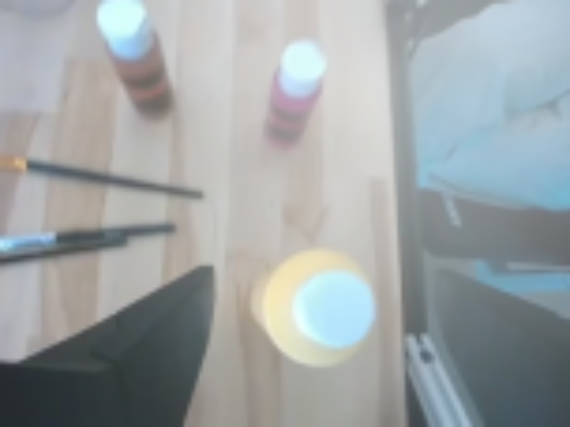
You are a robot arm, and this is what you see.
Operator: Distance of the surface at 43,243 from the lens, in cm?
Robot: 27.7
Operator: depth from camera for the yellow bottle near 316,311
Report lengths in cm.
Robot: 13.0
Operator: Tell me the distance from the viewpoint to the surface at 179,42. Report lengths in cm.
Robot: 32.6
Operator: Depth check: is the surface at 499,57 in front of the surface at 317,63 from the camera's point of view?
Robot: no
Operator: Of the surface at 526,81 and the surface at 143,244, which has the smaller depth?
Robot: surface at 143,244
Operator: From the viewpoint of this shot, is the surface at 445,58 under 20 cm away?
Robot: no
